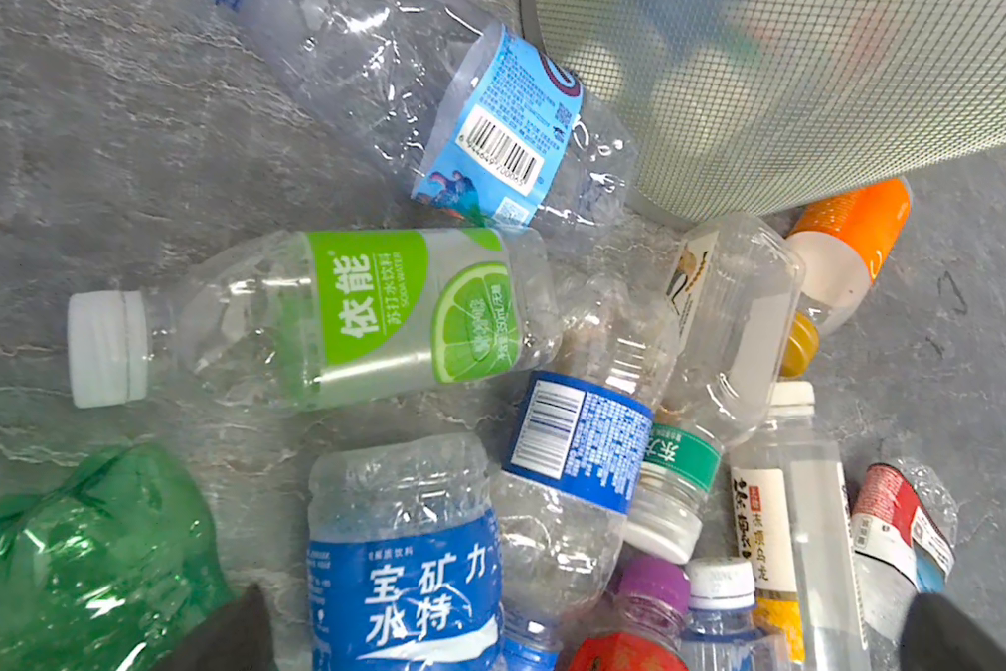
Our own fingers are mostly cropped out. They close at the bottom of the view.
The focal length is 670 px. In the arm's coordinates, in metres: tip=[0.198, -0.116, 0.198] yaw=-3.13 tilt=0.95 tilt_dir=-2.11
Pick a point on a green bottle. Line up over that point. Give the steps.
Green bottle: at (82, 577)
Going straight down, the gripper lands at: (245, 550)
Error right in the picture ~ -0.050 m
Error up in the picture ~ 0.001 m
Picture right, in the arm's axes = (cos(yaw), sin(yaw)) = (cos(-3.13), sin(-3.13)) = (-1.000, -0.012)
Picture up, in the arm's axes = (-sin(yaw), cos(yaw)) = (0.012, -1.000)
Move = error right * picture right + error up * picture up = -0.050 * (-1.000, -0.012) + 0.001 * (0.012, -1.000) = (0.050, 0.000) m
New position = tip + move = (0.198, -0.116) + (0.050, 0.000) = (0.248, -0.116) m
Length of the move = sqrt(0.050**2 + 0.000**2) = 0.050 m
Lined up already (within 0.02 m)? 0.050 >= 0.02, so no
